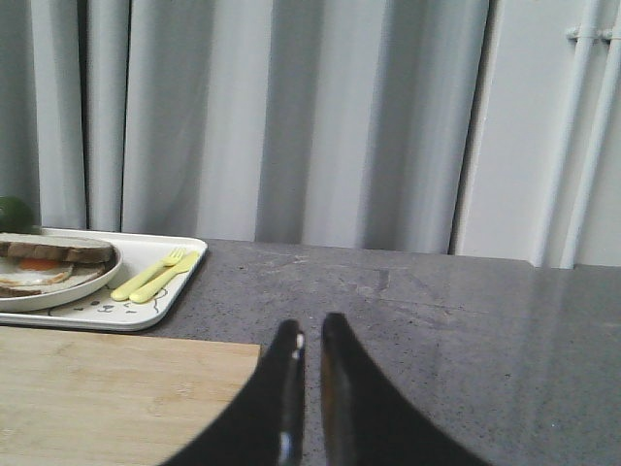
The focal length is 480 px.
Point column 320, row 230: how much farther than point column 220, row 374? about 41.6 cm
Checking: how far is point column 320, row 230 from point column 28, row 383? about 51.9 cm
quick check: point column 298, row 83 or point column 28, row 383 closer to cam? point column 28, row 383
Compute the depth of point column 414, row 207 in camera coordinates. about 79.3 cm
